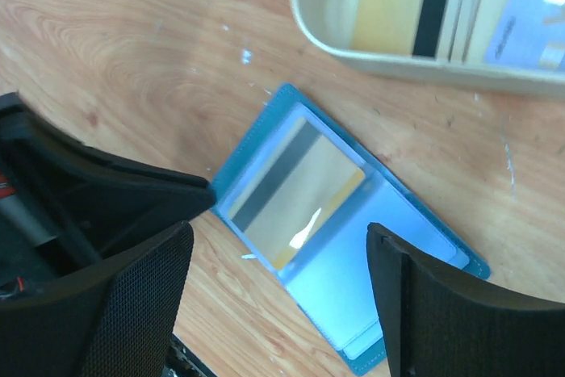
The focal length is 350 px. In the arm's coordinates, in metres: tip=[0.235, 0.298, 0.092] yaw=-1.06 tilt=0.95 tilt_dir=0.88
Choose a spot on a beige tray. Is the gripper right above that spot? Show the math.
Beige tray: at (323, 11)
Spot straight below the gripper: (332, 219)
Offset right in the picture ≈ -0.001 m
Offset up in the picture ≈ 0.120 m
Picture right, in the arm's axes = (cos(yaw), sin(yaw)) = (cos(-1.06), sin(-1.06)) = (0.489, -0.872)
Picture up, in the arm's axes = (-sin(yaw), cos(yaw)) = (0.872, 0.489)
Move = offset right × picture right + offset up × picture up = -0.001 × (0.489, -0.872) + 0.120 × (0.872, 0.489) = (0.104, 0.060) m
Goal = tip + move = (0.235, 0.298) + (0.104, 0.060) = (0.339, 0.358) m
Distance to move = √(0.104² + 0.060²) = 0.120 m
Lined up (within 0.02 m)? 0.120 ≥ 0.02, so no
